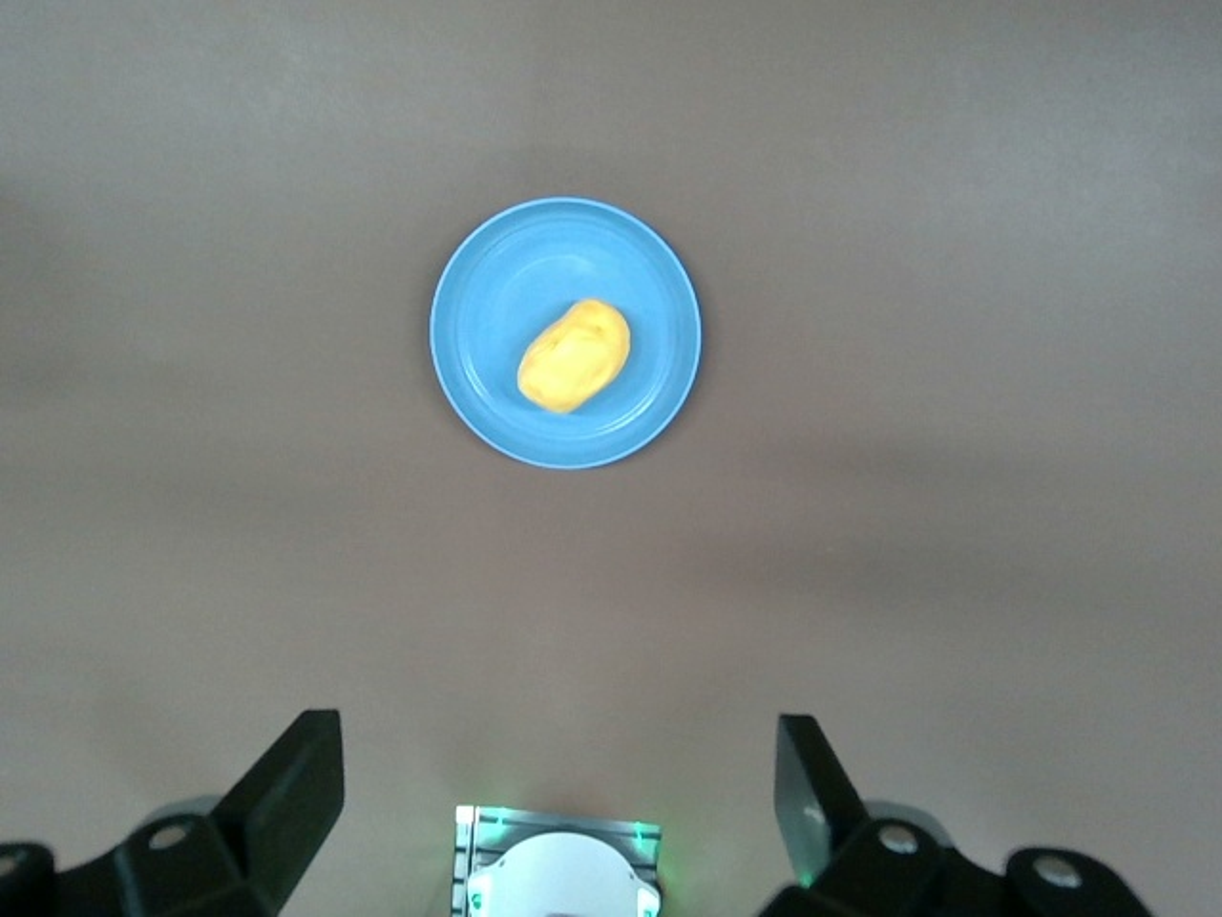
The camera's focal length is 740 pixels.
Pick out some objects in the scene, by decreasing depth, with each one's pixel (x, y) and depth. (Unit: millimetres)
blue plate: [529, 262], 547 mm
yellow potato: [581, 354], 518 mm

